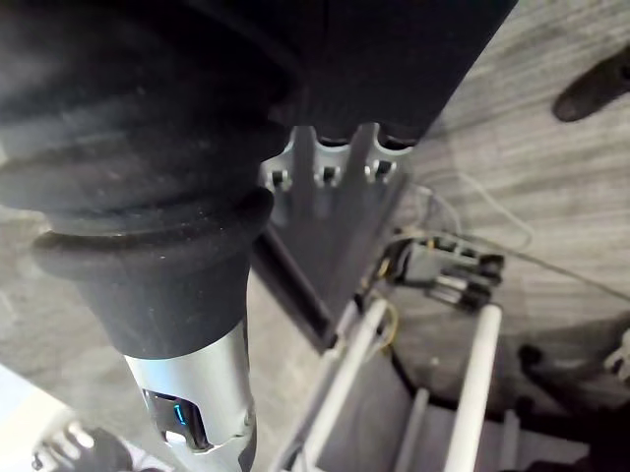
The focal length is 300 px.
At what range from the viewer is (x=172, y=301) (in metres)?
0.065

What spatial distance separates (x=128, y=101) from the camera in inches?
1.69

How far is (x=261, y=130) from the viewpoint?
6.2cm

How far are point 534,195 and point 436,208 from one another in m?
0.211

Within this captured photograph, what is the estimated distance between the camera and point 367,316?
1.105m

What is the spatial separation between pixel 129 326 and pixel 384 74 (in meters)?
0.082

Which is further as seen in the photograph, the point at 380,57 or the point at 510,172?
the point at 510,172

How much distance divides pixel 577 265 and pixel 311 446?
86.2 centimetres

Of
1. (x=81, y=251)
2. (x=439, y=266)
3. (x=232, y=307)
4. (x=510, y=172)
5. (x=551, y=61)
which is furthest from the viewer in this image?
(x=439, y=266)

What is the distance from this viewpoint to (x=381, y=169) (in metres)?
0.145

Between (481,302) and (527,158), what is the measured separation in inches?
18.06

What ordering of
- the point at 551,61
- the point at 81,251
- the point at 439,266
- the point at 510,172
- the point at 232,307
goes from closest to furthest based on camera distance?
the point at 81,251 < the point at 232,307 < the point at 551,61 < the point at 510,172 < the point at 439,266

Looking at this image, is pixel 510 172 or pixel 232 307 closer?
pixel 232 307

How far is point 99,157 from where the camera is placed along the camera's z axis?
47 mm

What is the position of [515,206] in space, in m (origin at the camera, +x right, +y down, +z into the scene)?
(0.493, -0.096, 0.693)

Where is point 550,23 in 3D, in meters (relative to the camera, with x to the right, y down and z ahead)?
(0.385, -0.350, 0.452)

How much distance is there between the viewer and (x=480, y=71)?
54.4 cm

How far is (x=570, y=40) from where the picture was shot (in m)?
0.455

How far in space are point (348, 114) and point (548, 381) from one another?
1.258 meters

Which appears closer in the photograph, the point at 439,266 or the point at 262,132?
the point at 262,132

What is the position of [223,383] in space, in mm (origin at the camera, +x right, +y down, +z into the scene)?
(-22, 38, 83)

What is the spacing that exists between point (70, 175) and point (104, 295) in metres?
0.025

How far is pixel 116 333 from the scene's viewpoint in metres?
0.068
